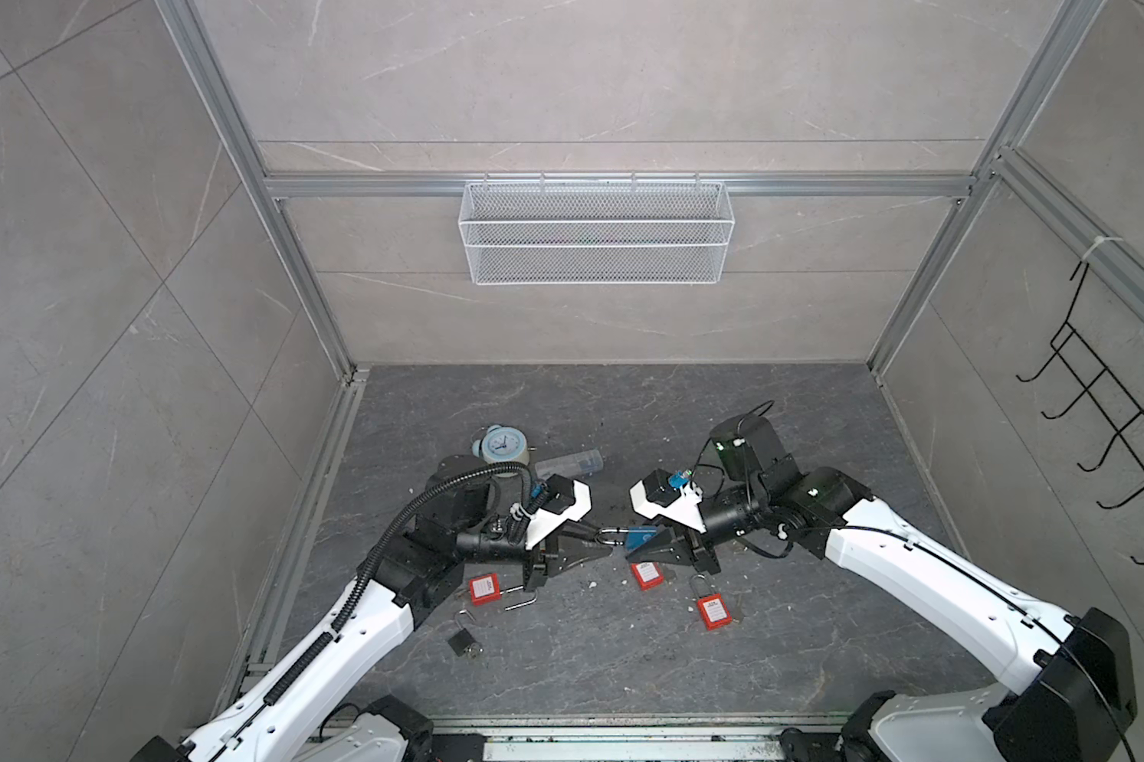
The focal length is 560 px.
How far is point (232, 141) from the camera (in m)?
0.860
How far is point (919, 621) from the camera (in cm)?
88.0
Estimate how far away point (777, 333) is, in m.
1.192
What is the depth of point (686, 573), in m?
0.932
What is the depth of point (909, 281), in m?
1.106
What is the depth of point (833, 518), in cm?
53.4
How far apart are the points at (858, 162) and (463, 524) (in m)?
0.864
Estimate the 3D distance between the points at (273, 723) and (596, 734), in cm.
48.3
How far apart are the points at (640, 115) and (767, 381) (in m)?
0.602
